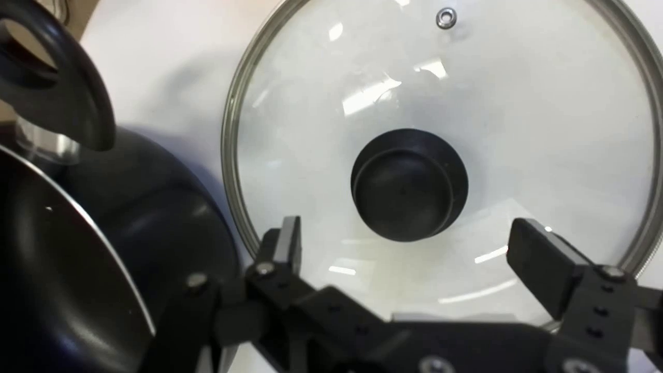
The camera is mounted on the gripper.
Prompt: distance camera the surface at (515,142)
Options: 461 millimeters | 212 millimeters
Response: 212 millimeters

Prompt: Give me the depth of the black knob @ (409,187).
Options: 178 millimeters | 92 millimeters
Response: 178 millimeters

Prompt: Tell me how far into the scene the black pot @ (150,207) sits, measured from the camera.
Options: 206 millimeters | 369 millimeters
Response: 206 millimeters

